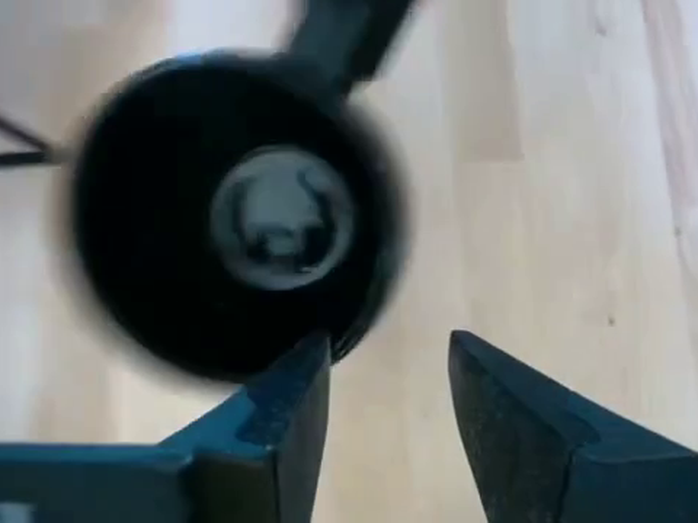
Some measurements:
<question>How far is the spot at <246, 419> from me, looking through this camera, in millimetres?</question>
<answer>I'd estimate 64 millimetres.</answer>
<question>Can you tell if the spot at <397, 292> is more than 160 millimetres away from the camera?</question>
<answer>yes</answer>
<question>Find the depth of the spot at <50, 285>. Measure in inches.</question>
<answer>12.2 inches, roughly.</answer>
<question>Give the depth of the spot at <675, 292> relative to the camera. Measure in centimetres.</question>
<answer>Roughly 30.6 centimetres.</answer>
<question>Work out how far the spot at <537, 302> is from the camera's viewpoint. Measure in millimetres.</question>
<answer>The depth is 306 millimetres.</answer>
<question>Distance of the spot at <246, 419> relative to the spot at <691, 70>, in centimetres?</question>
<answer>Close to 39.0 centimetres.</answer>
